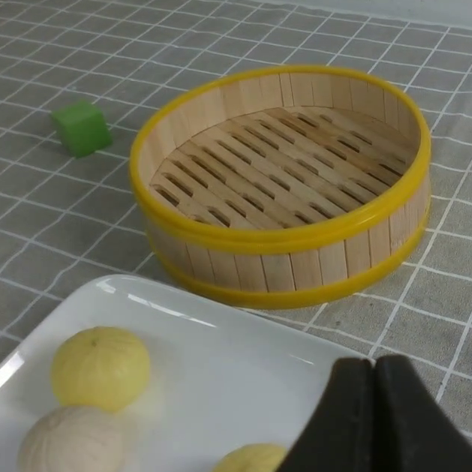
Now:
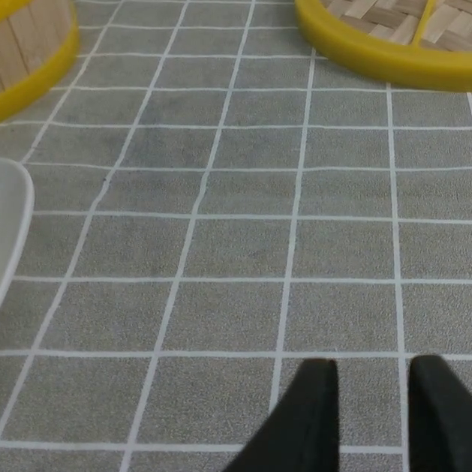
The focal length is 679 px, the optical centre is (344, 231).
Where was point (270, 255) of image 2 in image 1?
out of view
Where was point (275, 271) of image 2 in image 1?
out of view
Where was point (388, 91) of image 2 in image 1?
out of view
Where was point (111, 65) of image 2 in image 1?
[453, 246]
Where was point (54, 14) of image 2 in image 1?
[420, 204]
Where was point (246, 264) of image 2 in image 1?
out of view
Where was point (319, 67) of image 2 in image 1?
out of view
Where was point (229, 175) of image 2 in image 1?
out of view
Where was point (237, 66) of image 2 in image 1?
out of view
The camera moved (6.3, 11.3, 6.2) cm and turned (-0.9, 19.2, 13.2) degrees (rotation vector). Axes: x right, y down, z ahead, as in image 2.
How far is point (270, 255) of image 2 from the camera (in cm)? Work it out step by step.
In image 1: out of view, so can't triangulate
Depth by eye ≈ 31.3 cm
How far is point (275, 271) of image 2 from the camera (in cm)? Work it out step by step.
In image 1: out of view, so can't triangulate
Depth by eye ≈ 30.6 cm
